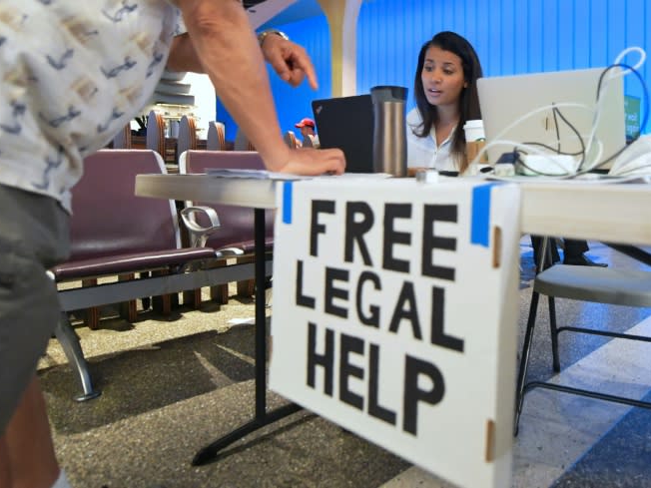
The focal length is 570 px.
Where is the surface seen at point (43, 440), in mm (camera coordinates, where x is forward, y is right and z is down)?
(912, -450, 314)

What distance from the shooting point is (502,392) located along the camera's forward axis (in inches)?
25.6

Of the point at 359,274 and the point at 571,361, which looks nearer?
the point at 359,274

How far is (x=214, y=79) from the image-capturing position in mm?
1000

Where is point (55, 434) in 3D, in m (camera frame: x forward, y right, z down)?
(1.58, -0.75, 0.53)

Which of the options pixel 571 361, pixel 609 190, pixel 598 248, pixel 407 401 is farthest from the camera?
pixel 598 248

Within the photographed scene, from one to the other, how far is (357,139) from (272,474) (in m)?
0.87

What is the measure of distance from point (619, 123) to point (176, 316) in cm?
221

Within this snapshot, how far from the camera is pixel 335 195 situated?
2.63 ft

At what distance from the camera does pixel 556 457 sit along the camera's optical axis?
146cm

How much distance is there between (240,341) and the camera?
8.05ft

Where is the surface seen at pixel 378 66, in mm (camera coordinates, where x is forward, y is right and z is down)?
(8132, 755, -2515)

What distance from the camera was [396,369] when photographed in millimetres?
745

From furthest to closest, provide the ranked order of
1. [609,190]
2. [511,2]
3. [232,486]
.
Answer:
[511,2] > [232,486] > [609,190]

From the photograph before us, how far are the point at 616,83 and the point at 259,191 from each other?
815mm

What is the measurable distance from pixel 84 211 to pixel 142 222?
0.24m

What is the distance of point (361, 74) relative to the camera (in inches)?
329

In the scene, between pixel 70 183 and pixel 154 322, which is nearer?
pixel 70 183

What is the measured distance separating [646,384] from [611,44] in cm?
490

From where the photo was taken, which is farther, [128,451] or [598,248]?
[598,248]

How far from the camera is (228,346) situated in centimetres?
238

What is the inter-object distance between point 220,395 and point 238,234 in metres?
1.01

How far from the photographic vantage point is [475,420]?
2.14ft
